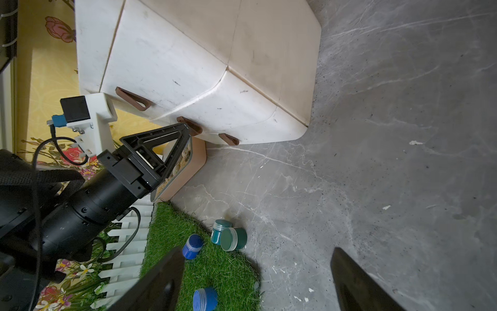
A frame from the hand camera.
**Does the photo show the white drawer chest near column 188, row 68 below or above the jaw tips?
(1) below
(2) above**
(2) above

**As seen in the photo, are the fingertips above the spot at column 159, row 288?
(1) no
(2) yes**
(2) yes

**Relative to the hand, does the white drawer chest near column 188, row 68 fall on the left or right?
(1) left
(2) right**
(1) left

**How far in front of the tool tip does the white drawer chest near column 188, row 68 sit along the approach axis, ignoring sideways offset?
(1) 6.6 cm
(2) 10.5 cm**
(2) 10.5 cm

